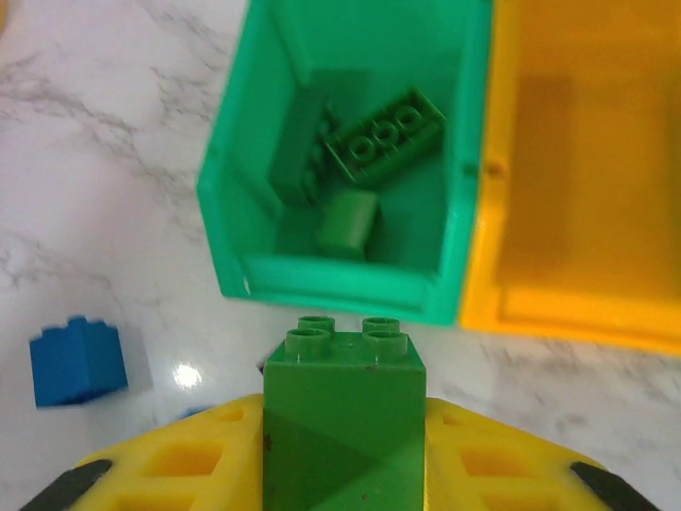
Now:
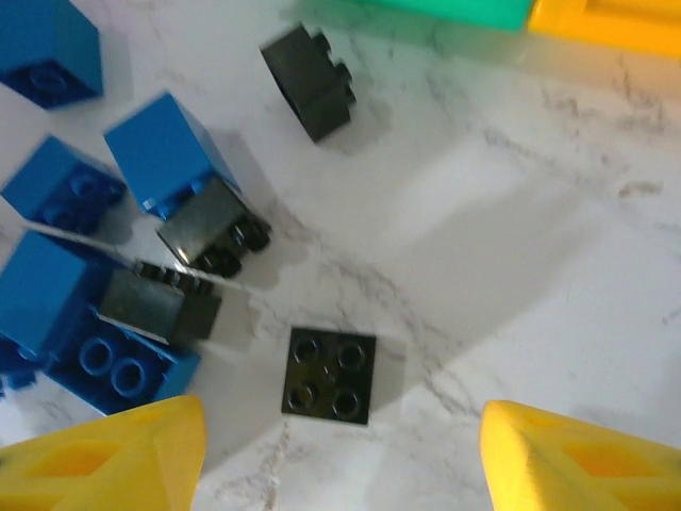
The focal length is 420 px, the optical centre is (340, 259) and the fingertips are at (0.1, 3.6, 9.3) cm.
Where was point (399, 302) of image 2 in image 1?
out of view
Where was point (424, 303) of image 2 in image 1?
out of view
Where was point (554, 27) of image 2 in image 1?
[480, 326]
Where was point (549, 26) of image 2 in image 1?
[476, 325]
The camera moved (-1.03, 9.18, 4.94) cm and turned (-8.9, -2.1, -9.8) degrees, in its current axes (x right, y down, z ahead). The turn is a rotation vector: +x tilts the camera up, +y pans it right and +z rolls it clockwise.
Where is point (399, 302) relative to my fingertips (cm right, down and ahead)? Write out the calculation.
In image 1: out of view, so can't triangulate
Depth ≈ 16.8 cm
Right of the camera = (x - centre x) × depth / focal length = (399 - 340) × 16.8 / 420 = 2.4 cm
Down from the camera = (y - centre y) × depth / focal length = (302 - 259) × 16.8 / 420 = 1.7 cm
Offset = (right, down, depth) - fingertips = (2.4, 1.7, 16.8) - (0.1, 3.6, 9.3) = (2.3, -1.9, 7.5) cm
Is that point where the fingertips would close? no
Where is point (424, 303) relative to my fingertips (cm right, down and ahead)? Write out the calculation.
In image 1: out of view, so can't triangulate
Depth ≈ 16.6 cm
Right of the camera = (x - centre x) × depth / focal length = (424 - 340) × 16.6 / 420 = 3.3 cm
Down from the camera = (y - centre y) × depth / focal length = (303 - 259) × 16.6 / 420 = 1.7 cm
Offset = (right, down, depth) - fingertips = (3.3, 1.7, 16.6) - (0.1, 3.6, 9.3) = (3.2, -1.9, 7.3) cm
Is that point where the fingertips would close? no
